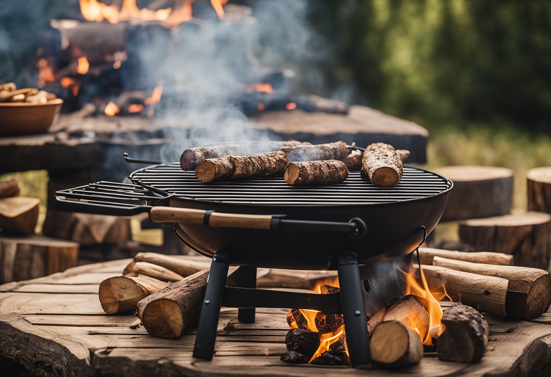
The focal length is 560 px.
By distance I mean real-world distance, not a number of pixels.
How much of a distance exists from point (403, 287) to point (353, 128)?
7.51 ft

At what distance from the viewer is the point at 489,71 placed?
30.1 ft

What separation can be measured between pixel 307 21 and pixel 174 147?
6.33 m

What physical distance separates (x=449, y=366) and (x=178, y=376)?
39.2 inches

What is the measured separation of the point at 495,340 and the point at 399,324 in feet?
1.86

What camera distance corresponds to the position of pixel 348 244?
2148 millimetres

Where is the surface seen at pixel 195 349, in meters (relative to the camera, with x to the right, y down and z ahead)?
(-0.30, 0.60, 2.10)

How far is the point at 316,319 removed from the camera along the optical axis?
8.25 ft

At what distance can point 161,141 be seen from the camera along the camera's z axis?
441 cm

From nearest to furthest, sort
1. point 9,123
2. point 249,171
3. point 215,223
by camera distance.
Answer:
1. point 215,223
2. point 249,171
3. point 9,123

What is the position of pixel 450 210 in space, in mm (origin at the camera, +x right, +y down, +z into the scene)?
(1374, 169, 4422)

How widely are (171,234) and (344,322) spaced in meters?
2.92

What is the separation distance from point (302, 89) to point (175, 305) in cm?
790

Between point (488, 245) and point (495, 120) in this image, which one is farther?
point (495, 120)

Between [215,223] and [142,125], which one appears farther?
[142,125]

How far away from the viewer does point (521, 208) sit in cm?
642

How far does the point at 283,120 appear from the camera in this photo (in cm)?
501

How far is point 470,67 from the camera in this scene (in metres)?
9.31

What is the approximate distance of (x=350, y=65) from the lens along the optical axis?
10.0 m

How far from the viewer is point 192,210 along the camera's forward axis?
6.81 ft

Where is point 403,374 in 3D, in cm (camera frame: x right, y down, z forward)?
(46, 66, 200)

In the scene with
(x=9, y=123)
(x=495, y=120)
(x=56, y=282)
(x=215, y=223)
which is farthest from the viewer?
(x=495, y=120)

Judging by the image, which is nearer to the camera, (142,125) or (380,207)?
(380,207)
